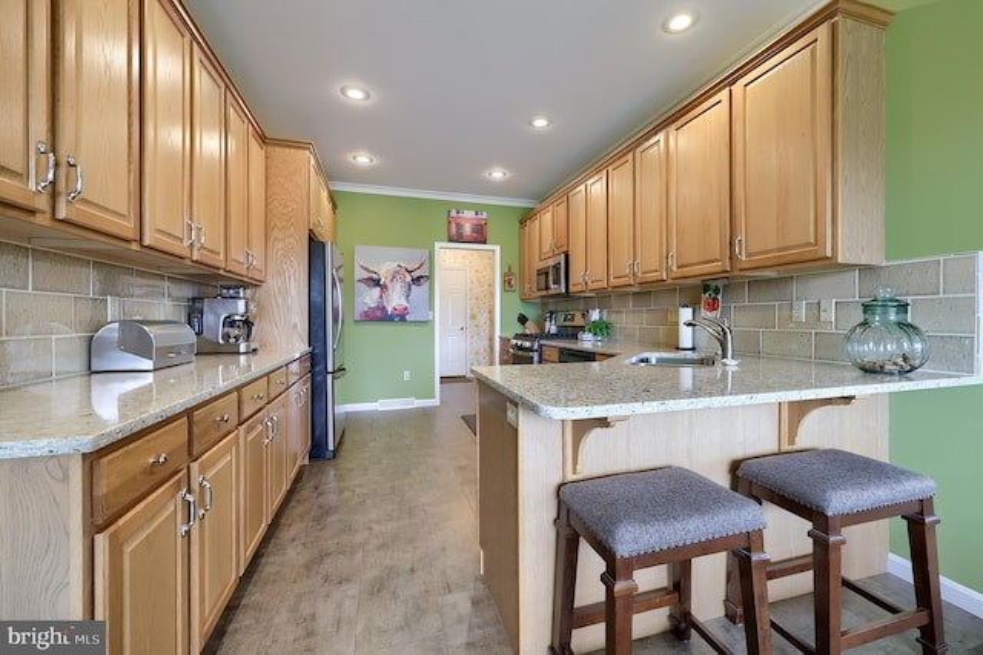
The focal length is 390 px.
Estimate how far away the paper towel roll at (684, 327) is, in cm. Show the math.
Edges: (685, 304), (685, 350)
True size ~ 32.1 cm
Size in pixels = 350 - 304 = 46 px
Distance from the camera = focal length * true size / size in pixels = 390 * 32.1 / 46 = 272.2 cm
